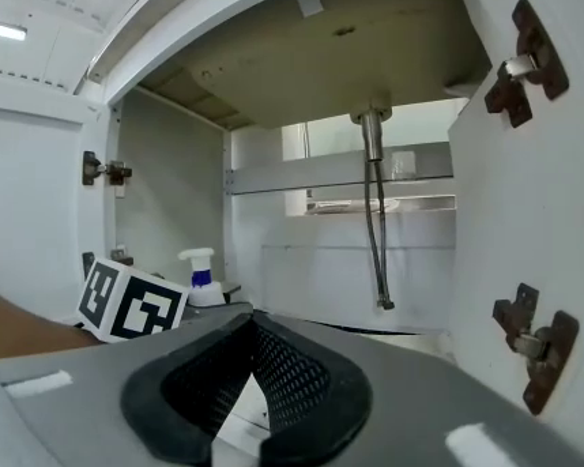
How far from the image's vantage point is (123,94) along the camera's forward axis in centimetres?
23.6

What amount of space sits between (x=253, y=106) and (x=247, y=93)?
0.050 metres

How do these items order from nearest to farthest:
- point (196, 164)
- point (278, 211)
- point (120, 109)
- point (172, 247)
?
point (120, 109) → point (172, 247) → point (196, 164) → point (278, 211)

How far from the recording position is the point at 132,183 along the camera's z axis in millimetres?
348

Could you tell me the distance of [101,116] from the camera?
0.787 ft

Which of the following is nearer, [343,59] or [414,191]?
[343,59]

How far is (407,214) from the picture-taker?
0.525 m

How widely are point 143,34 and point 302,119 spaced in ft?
1.161

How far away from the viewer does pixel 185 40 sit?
0.168 m

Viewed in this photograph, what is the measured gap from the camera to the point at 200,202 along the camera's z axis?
551 mm

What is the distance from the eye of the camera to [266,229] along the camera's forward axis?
0.669m

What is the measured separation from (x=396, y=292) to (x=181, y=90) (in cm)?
77.7

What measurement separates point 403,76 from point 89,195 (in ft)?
1.874

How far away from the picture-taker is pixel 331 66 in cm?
24.7

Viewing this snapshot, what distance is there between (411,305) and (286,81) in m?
0.622

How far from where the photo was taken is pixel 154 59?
0.184 meters

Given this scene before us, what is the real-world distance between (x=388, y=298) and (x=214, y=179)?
0.580 m

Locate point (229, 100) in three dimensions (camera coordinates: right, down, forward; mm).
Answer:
(-109, -246, 317)

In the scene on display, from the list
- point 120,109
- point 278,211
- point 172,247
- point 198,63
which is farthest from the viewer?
point 278,211

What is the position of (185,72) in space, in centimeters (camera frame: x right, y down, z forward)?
(-21.9, -34.8, 32.5)

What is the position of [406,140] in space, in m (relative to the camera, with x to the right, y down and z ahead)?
(0.344, -0.259, 0.544)

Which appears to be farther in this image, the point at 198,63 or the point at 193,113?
the point at 193,113
